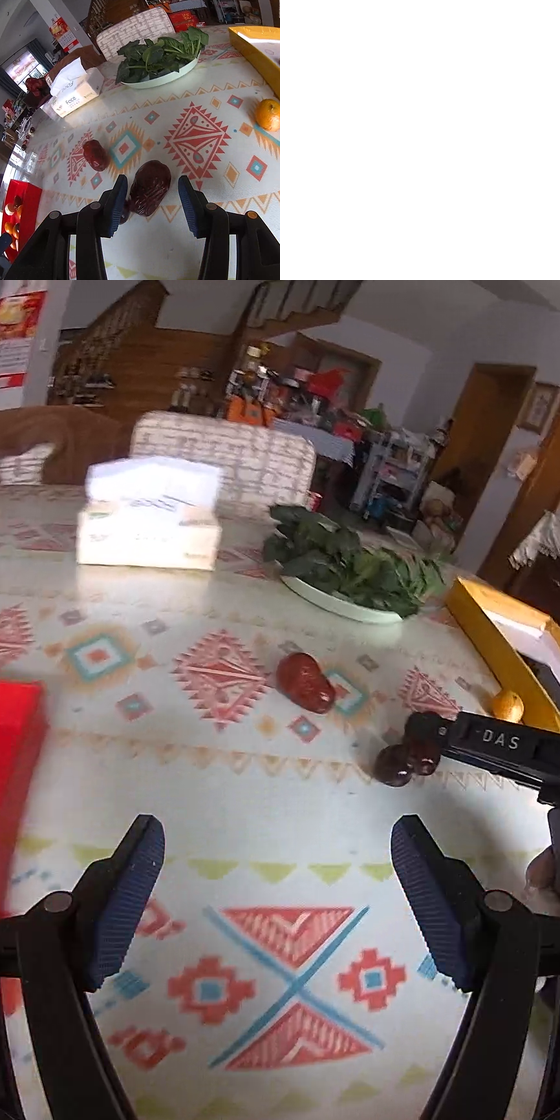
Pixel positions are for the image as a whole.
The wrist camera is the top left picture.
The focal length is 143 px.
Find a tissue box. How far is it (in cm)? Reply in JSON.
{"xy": [75, 97], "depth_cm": 29.6}
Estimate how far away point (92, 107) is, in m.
0.294
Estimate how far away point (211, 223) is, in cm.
6.2
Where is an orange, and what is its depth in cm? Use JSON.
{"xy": [270, 114], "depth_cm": 9.7}
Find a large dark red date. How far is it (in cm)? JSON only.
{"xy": [150, 188], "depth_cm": 11.1}
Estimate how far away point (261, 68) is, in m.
0.139
